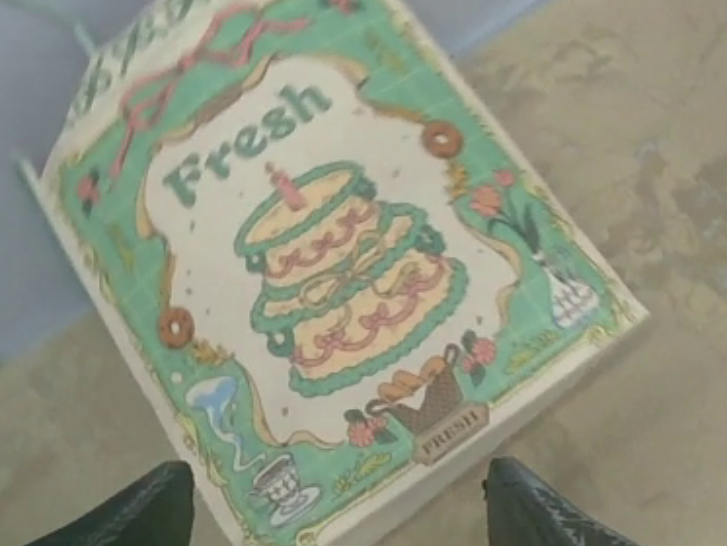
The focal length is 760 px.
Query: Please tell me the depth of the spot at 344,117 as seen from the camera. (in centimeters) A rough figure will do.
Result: Approximately 36cm.
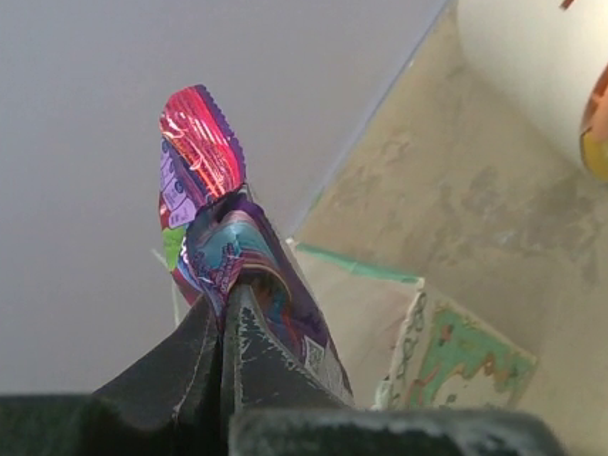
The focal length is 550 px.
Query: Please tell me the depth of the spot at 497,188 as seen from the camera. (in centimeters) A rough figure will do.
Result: Approximately 64cm.
